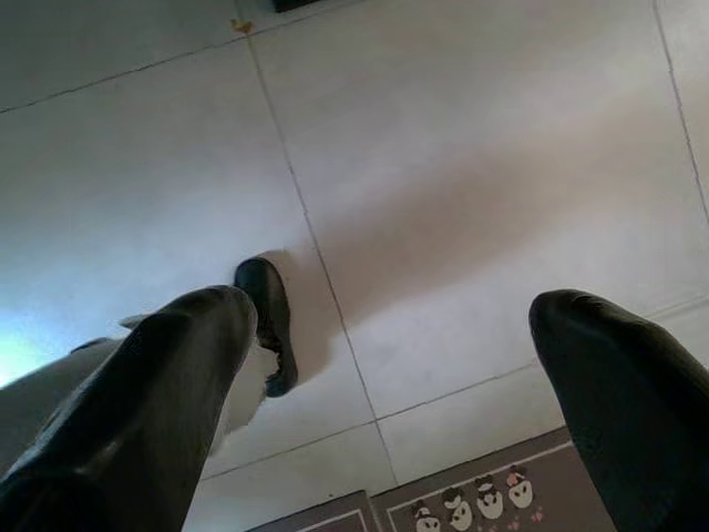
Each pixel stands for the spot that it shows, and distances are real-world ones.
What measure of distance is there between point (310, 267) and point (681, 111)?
0.603 meters

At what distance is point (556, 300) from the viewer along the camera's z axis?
0.094 m

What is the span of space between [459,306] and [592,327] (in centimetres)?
60.2

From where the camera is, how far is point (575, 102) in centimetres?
64.8

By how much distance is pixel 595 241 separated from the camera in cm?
67.0

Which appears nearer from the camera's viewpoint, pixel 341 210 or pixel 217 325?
pixel 217 325

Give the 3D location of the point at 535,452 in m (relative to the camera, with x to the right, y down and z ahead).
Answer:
(0.290, 0.299, 0.697)

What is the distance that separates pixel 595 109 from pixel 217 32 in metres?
0.553

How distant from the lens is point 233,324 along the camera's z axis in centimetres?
9.6

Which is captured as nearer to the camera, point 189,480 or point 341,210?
point 189,480

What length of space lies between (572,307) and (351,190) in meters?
0.562

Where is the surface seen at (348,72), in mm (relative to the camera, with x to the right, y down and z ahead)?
(-5, -266, 619)

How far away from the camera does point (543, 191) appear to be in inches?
25.85

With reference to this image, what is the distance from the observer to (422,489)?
2.280ft

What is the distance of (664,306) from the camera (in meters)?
0.688

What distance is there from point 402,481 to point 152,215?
0.548 metres

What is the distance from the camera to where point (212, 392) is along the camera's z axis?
0.284 ft

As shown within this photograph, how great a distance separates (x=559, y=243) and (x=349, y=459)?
1.509 ft

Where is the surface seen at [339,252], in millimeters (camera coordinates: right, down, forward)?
(-18, -16, 646)

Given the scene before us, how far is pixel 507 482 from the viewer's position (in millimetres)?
700
